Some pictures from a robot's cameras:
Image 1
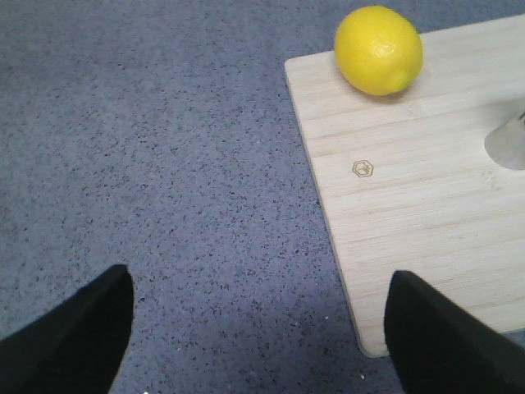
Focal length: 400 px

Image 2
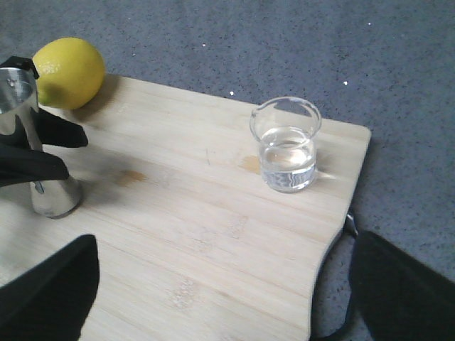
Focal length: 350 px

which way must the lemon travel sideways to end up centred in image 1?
left
